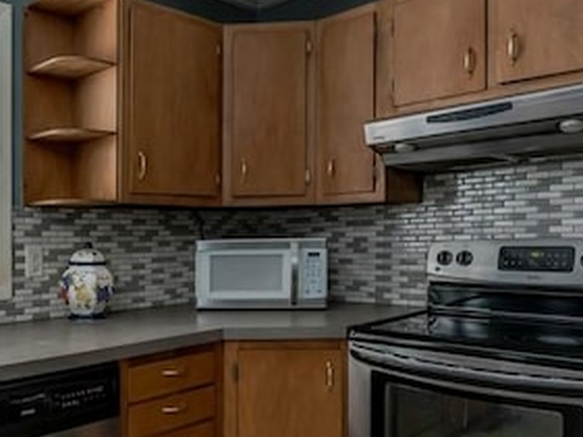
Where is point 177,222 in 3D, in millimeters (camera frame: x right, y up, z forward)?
(-571, -21, 3079)

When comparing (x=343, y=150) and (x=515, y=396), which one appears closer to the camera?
(x=515, y=396)

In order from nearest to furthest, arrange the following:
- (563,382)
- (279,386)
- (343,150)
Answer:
(563,382) < (279,386) < (343,150)

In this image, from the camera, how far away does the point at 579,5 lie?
7.38 feet

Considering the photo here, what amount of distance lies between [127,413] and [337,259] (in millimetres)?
1496

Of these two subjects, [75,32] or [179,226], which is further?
[179,226]

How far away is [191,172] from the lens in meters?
2.65

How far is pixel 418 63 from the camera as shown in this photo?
256 cm

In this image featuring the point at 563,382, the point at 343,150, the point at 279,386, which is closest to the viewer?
the point at 563,382

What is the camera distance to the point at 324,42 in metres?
2.84

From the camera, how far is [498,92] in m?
2.36

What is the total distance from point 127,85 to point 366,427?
1.53 m

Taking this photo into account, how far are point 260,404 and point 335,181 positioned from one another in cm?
102

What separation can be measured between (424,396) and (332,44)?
59.1 inches

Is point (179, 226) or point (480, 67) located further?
point (179, 226)

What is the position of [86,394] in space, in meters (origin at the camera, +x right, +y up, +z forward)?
(-0.61, -0.53, 1.79)

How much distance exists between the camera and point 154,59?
2497 millimetres

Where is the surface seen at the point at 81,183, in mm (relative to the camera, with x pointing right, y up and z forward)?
(-872, 149, 2517)

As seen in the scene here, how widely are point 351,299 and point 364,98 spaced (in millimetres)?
956

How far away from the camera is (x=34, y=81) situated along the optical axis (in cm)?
244

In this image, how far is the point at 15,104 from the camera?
7.78 ft

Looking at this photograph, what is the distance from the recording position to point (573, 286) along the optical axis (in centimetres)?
247

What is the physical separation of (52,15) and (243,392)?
170cm
